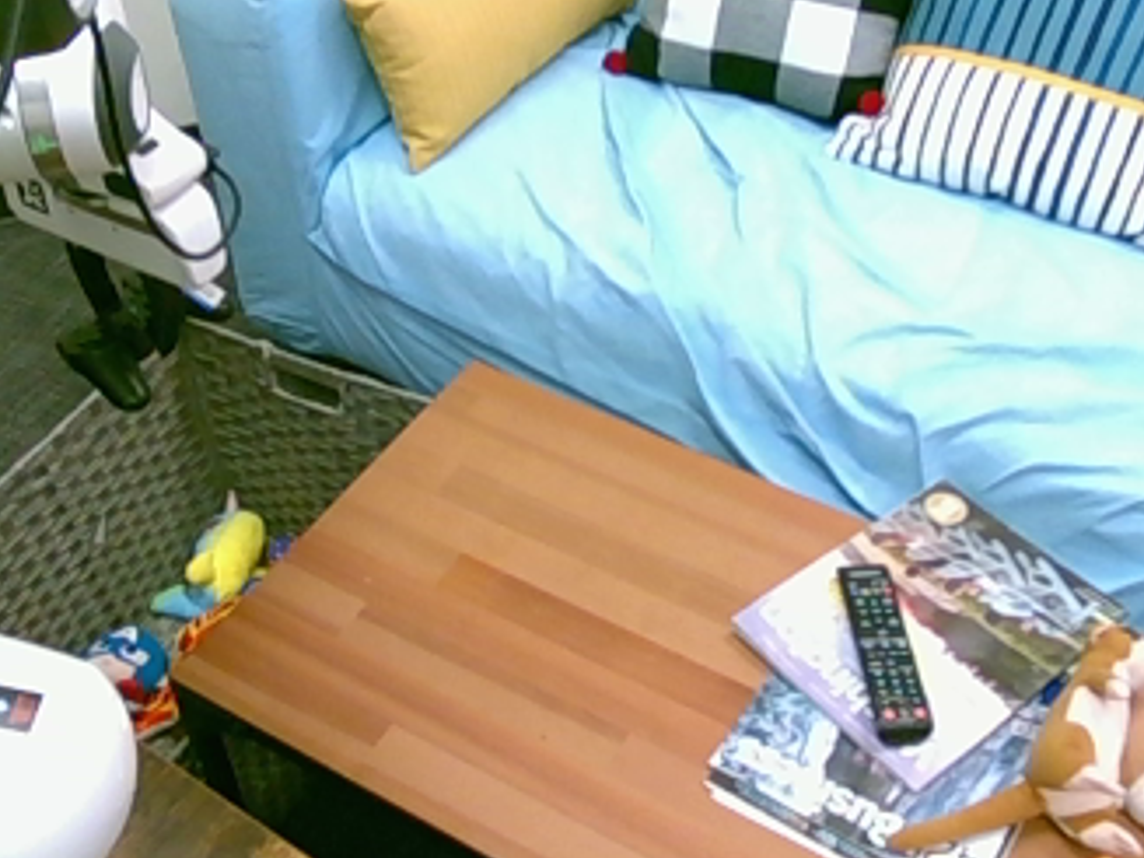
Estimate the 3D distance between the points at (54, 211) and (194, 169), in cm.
14.4
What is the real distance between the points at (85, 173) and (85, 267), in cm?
23.1
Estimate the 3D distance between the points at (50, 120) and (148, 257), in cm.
19.5
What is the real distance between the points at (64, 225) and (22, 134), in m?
0.222
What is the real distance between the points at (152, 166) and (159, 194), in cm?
2.2
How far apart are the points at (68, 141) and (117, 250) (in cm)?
19.8
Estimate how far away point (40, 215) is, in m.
1.136
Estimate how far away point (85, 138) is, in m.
0.921
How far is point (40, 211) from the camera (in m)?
1.133
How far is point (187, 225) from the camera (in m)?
1.060
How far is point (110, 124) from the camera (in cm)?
92.2
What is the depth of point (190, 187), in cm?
106.5
